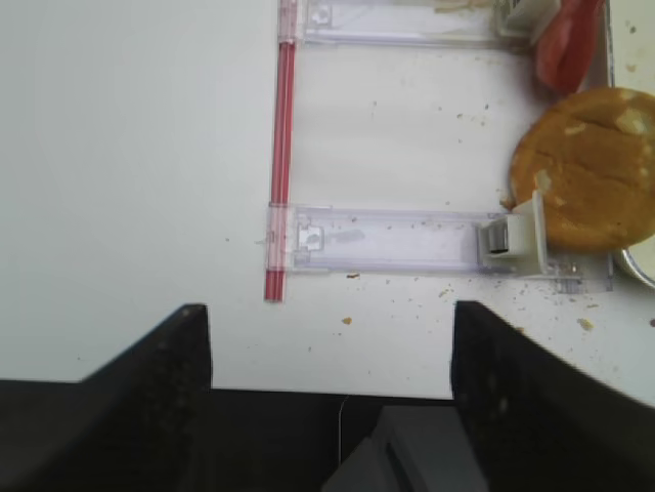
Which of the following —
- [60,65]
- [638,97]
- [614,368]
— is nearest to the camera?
[638,97]

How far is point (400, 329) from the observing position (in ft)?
0.928

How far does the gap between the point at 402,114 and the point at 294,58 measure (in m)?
0.075

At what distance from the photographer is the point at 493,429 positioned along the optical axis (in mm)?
95

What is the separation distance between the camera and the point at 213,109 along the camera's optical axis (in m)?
0.303

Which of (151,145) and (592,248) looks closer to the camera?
(592,248)

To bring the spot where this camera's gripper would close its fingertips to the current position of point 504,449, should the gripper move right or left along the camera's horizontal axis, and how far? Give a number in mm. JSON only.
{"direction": "right", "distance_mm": 31}

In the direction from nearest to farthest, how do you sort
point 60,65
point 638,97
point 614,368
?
point 638,97, point 614,368, point 60,65

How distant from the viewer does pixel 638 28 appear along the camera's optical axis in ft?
1.022

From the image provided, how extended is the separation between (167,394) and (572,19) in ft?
0.865

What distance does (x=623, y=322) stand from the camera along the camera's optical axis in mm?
284

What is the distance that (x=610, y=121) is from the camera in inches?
10.03

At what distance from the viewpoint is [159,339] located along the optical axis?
0.097m

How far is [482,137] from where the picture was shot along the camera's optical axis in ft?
0.987

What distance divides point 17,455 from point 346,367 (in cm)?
23.0

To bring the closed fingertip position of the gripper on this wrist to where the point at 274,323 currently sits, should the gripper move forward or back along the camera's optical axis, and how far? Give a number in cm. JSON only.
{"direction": "forward", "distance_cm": 16.2}

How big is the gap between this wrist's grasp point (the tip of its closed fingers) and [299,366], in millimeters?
167

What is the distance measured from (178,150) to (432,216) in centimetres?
15.5

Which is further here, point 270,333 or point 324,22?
point 324,22

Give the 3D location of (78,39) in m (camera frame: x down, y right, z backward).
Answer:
(-0.111, -0.153, -0.310)

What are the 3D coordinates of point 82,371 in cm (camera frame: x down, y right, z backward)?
(8.2, -13.5, -27.8)

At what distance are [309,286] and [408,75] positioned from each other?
0.141 m

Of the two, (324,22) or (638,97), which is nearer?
(638,97)

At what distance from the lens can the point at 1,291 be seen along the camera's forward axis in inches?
11.21

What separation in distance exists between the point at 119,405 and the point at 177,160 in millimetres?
240

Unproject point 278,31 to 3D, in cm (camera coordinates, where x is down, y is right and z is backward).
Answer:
(-11.8, -3.1, -31.1)

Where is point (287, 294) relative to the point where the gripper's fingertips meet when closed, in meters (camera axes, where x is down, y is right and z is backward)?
(0.014, -0.025, -0.165)
